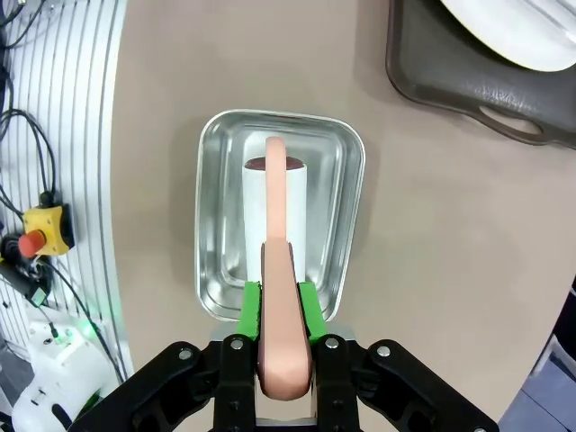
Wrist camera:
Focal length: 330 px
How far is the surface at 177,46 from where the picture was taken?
Roughly 26.8 centimeters.
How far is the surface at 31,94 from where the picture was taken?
Roughly 41.2 centimeters.
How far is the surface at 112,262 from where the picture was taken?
Roughly 49.9 centimeters.
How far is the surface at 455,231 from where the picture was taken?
Roughly 31.1 centimeters.
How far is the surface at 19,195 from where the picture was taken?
Roughly 46.7 centimeters.
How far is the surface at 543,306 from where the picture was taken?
Roughly 33.5 centimeters.
